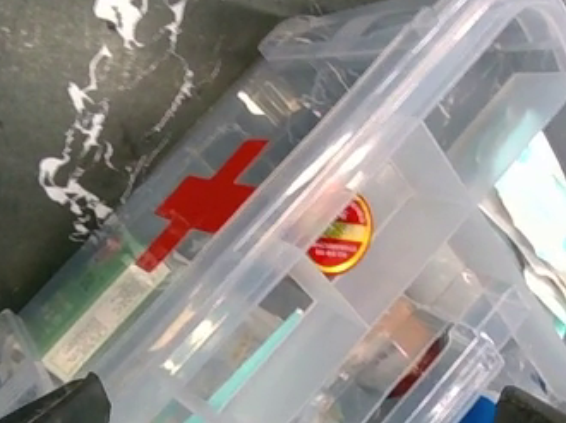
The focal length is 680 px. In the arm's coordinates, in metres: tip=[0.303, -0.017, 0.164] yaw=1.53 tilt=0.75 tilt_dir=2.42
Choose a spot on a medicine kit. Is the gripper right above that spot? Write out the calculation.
Medicine kit: at (405, 225)
Spot straight below the gripper: (237, 352)
Offset right in the picture ≈ 0.051 m
Offset up in the picture ≈ 0.029 m
Picture right, in the arm's axes = (cos(yaw), sin(yaw)) = (cos(1.53), sin(1.53)) = (0.041, 0.999)
Picture up, in the arm's axes = (-sin(yaw), cos(yaw)) = (-0.999, 0.041)
Move = offset right · picture right + offset up · picture up = 0.051 · (0.041, 0.999) + 0.029 · (-0.999, 0.041) = (-0.027, 0.052) m
Target = tip + move = (0.303, -0.017) + (-0.027, 0.052) = (0.276, 0.035) m
Length of the move = √((-0.027)² + 0.052²) = 0.059 m
Lined up (within 0.02 m)? 0.059 ≥ 0.02, so no
